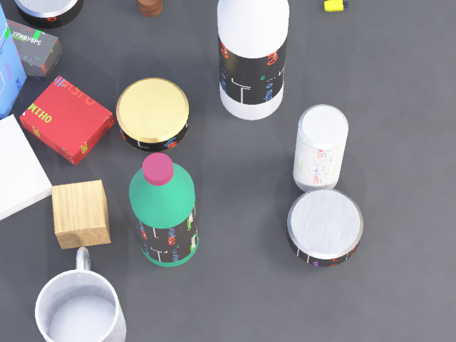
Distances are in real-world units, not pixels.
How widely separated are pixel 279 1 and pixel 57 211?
0.335 m

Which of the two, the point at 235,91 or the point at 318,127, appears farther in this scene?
the point at 235,91

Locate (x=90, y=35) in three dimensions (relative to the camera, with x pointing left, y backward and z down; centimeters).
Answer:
(17.0, -141.4, -16.6)

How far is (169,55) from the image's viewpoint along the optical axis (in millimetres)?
1402

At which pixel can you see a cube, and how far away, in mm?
[80, 214], 1259 mm

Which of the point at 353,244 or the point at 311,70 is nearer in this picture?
the point at 353,244

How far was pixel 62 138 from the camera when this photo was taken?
1.327 m

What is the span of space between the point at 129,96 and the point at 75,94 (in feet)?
0.214

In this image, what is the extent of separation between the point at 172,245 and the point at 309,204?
0.165 metres

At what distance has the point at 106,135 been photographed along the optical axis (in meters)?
1.359

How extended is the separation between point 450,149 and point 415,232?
0.115 metres

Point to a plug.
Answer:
(335,5)

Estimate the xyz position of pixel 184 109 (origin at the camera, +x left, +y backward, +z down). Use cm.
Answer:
(5.1, -133.3, -7.2)

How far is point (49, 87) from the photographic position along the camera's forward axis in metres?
1.353

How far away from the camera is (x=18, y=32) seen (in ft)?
4.504

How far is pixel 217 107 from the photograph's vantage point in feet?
4.504

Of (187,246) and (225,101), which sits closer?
(187,246)

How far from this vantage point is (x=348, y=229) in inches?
50.05

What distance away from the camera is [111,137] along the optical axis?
1.358m
